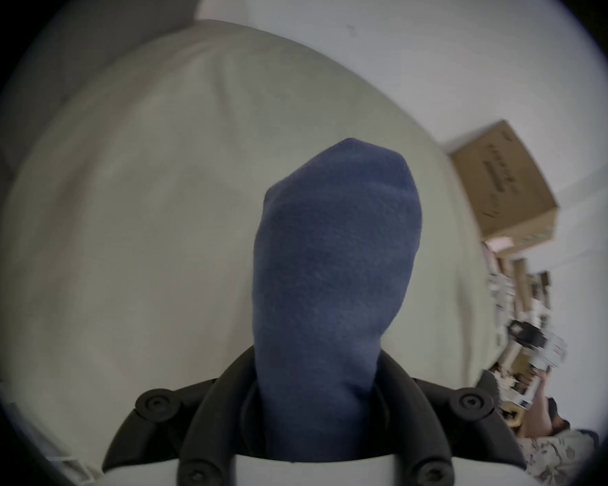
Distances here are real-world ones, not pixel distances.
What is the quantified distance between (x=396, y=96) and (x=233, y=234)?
1.010m

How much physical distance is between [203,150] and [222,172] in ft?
0.139

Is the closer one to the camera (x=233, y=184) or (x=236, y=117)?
(x=233, y=184)

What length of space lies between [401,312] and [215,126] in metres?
0.370

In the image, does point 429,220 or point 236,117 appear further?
point 429,220

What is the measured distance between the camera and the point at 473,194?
794mm

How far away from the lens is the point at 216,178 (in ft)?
0.641

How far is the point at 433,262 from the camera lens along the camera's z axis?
34.2 cm

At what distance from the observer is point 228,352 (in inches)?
5.91

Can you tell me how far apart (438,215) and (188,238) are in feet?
1.788

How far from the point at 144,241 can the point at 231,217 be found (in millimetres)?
92

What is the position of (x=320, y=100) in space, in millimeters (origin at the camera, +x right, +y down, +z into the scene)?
(31, -314, 354)

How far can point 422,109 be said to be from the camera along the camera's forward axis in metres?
0.731

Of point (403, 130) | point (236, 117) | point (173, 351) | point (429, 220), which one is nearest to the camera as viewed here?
point (173, 351)

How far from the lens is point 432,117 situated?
29.92 inches

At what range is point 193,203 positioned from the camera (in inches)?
6.95

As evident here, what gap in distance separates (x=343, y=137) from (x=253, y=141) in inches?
7.38

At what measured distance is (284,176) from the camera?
0.779ft

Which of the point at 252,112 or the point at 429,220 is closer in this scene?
the point at 252,112

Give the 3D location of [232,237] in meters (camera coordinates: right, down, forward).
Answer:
(-0.071, -0.006, 0.186)

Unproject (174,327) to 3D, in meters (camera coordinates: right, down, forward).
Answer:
(-0.113, 0.071, 0.135)

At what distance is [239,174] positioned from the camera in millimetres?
209

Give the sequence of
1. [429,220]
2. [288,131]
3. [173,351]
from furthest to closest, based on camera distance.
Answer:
[429,220] → [288,131] → [173,351]
